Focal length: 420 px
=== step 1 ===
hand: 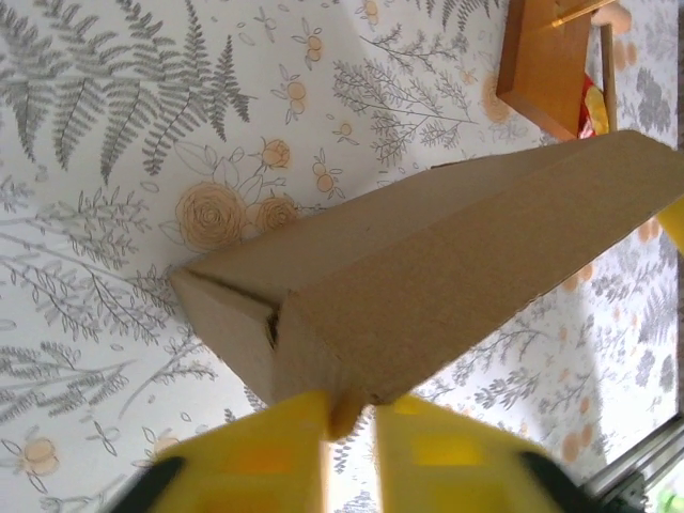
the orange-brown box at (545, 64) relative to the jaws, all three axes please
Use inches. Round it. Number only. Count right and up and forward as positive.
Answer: (8, 3, 15)
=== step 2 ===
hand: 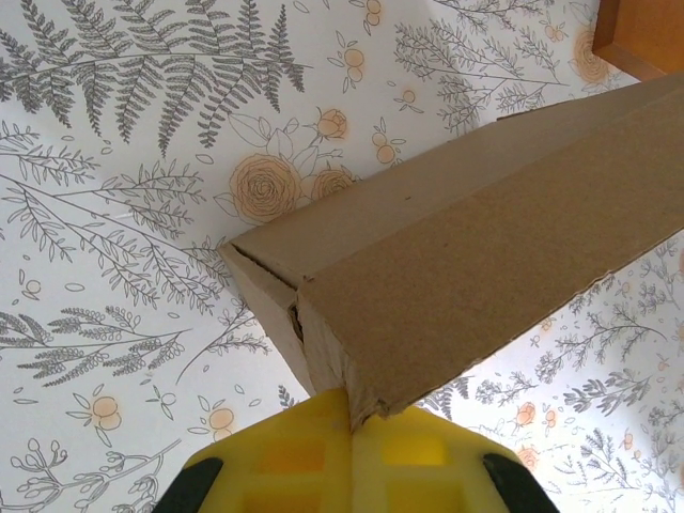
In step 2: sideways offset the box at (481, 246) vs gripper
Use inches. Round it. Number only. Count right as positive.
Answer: 1
